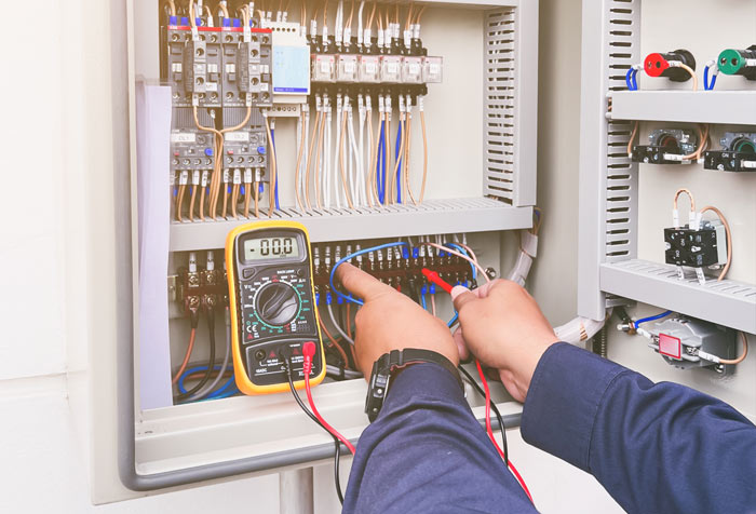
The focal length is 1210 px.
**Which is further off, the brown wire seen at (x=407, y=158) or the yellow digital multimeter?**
Of the two, the brown wire seen at (x=407, y=158) and the yellow digital multimeter, the farther is the brown wire.

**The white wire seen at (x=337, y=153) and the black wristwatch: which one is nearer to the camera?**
Of the two, the white wire seen at (x=337, y=153) and the black wristwatch, the one nearest the camera is the black wristwatch.

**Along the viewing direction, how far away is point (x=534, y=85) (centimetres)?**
From the lens, point (x=534, y=85) is about 121.4 cm away.

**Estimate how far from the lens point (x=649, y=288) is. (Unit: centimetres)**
The estimated depth of point (x=649, y=288) from the camera is 103.0 cm.

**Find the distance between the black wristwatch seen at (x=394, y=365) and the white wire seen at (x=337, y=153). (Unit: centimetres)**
Straight-line distance, the black wristwatch seen at (x=394, y=365) to the white wire seen at (x=337, y=153): 32.3 cm.

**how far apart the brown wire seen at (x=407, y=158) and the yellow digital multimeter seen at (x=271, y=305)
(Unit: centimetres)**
The estimated distance from the yellow digital multimeter seen at (x=271, y=305) to the brown wire seen at (x=407, y=158) is 27.5 cm.

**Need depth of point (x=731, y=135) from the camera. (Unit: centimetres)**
Seen from the camera, point (x=731, y=135) lies at a depth of 98.6 cm.

